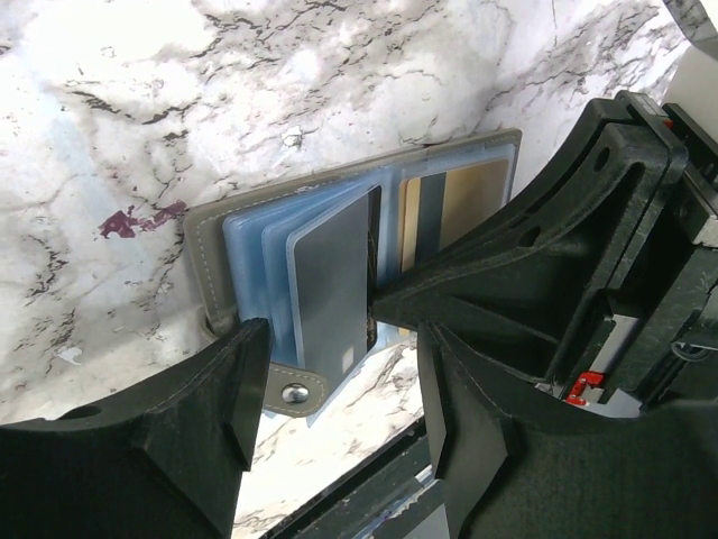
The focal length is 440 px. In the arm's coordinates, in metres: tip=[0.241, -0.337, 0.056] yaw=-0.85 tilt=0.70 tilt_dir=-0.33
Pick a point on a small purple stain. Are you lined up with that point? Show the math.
Small purple stain: pixel (120, 224)
Going straight down, the gripper lands at: (316, 307)
Offset right in the image ≈ -0.052 m
Offset up in the image ≈ 0.039 m
Image right, in the arm's axes = (cos(yaw), sin(yaw)) = (cos(-0.85), sin(-0.85)) = (0.660, -0.751)
Image up, in the arm's axes = (-sin(yaw), cos(yaw)) = (0.751, 0.660)
Move = offset right × image right + offset up × image up = -0.052 × (0.660, -0.751) + 0.039 × (0.751, 0.660) = (-0.005, 0.065) m
Target = tip + move = (0.241, -0.337) + (-0.005, 0.065) = (0.236, -0.272) m
Distance to move = √((-0.005)² + 0.065²) = 0.065 m
Lined up (within 0.02 m)? 0.065 ≥ 0.02, so no
